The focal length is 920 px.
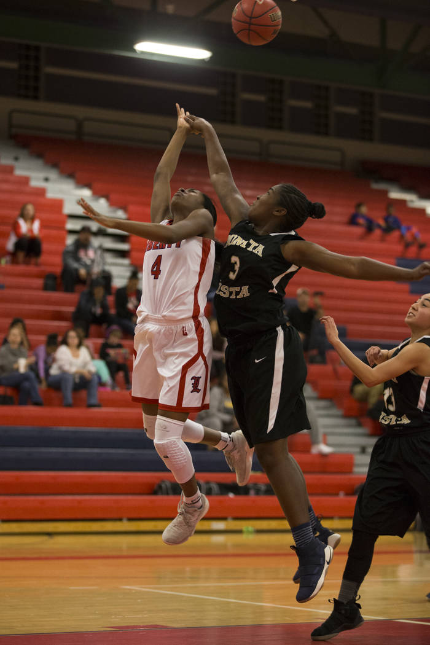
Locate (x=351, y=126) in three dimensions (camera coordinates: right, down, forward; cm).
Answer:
(342, -489, 2306)

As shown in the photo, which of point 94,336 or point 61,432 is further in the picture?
point 94,336

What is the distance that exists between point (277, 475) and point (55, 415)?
734cm

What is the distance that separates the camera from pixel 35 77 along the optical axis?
19922 millimetres

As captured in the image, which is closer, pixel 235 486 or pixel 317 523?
pixel 317 523

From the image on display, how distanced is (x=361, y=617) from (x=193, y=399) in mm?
1491

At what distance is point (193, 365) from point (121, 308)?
8.45m

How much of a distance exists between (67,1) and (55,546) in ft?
45.2

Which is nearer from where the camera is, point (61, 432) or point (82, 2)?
point (61, 432)

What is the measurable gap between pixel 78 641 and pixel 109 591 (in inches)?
79.3

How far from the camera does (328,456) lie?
12492 mm

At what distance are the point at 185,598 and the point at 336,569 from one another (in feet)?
7.35

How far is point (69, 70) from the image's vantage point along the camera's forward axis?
2020 cm

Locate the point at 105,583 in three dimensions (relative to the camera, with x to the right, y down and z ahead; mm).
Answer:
(-819, 1948, 6887)

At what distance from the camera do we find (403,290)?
18.1m

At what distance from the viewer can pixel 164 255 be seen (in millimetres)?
5402

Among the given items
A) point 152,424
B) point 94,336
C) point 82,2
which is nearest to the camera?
point 152,424

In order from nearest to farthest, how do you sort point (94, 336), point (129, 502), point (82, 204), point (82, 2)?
point (82, 204), point (129, 502), point (94, 336), point (82, 2)

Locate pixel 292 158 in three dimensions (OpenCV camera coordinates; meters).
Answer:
(1.85, -3.90, 21.95)

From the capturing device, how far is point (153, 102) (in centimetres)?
2078

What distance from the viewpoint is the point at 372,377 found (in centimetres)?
482

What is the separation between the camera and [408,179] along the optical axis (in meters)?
23.0

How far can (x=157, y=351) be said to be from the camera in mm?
5371
